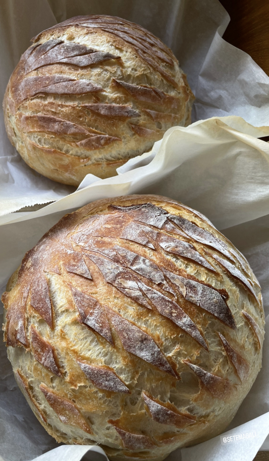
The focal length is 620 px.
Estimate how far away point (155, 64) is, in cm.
69.4
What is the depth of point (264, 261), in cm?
71.1
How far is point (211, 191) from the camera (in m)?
0.703
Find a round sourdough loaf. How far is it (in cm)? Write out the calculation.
Pixel: (93, 97)
Endpoints: (8, 134), (177, 62)
Size in the image = sqrt((177 - 8)^2 + (134 - 62)^2) = 184 px
Real size: about 20.5 cm
Distance from the camera = focal length * real size / size in the image = 620 * 20.5 / 184 = 69.1 cm
